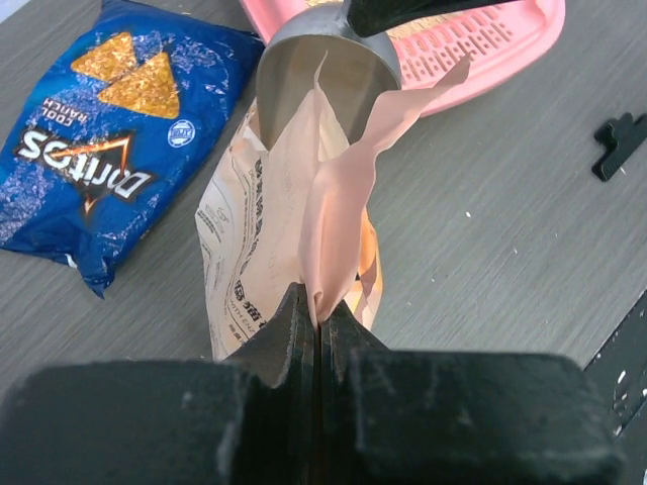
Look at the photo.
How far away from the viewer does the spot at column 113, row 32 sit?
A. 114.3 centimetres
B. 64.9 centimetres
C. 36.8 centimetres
C. 36.8 centimetres
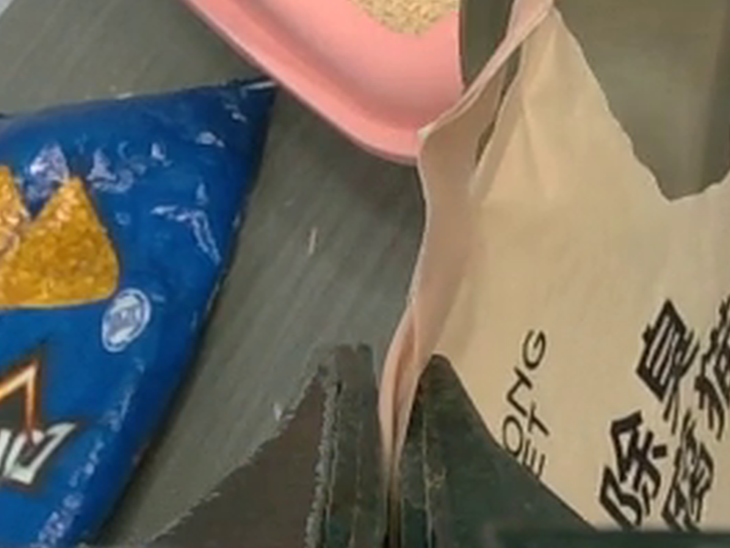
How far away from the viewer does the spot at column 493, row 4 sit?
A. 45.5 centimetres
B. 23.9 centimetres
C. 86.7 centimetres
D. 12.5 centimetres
B. 23.9 centimetres
